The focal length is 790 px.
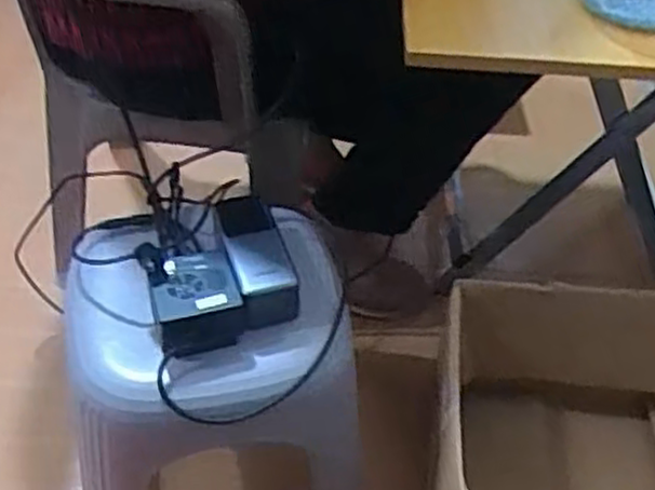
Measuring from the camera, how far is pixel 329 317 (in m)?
0.721

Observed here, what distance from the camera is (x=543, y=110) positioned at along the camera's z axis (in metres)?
1.381

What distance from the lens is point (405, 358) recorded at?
103.4cm

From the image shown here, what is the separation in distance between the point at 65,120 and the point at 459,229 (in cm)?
58.3

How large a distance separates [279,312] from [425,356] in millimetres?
438

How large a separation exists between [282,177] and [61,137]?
0.972 feet

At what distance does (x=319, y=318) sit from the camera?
71.5cm

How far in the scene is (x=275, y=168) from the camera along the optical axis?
1.085 meters

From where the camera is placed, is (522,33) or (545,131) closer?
(522,33)

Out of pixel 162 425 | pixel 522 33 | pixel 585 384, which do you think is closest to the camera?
pixel 162 425

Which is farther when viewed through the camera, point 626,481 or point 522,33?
point 522,33

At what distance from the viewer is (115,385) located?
25.46 inches

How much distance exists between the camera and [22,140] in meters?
1.312

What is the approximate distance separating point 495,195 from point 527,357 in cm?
41.7

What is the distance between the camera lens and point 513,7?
1029 mm

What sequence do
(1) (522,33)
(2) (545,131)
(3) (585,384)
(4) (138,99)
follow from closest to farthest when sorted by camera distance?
1. (4) (138,99)
2. (3) (585,384)
3. (1) (522,33)
4. (2) (545,131)

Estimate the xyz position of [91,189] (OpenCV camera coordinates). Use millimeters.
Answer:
(-265, -62, 901)

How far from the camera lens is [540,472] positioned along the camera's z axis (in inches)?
39.34

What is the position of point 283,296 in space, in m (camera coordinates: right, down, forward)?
(-0.037, 0.044, 0.674)

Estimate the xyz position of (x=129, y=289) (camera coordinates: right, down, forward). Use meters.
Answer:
(-0.168, 0.038, 0.677)

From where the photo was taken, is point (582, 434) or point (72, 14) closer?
point (72, 14)

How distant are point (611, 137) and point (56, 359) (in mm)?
745

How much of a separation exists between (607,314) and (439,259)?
0.363 m
